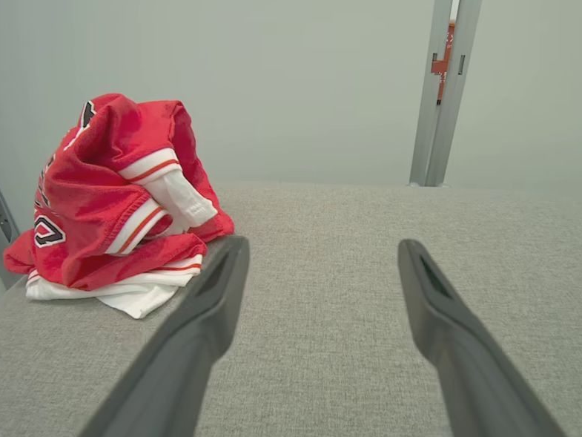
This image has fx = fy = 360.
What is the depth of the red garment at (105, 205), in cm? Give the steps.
True span: about 12.3 cm
Opposite edges: (78, 121), (129, 276)
Span in pixels = sqrt((129 - 78)^2 + (276 - 121)^2) = 163 px
Distance from the camera = focal length * true span / span in pixels = 360 * 12.3 / 163 = 27.2 cm
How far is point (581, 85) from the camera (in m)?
0.677
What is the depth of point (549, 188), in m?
0.785
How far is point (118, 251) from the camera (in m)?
0.264
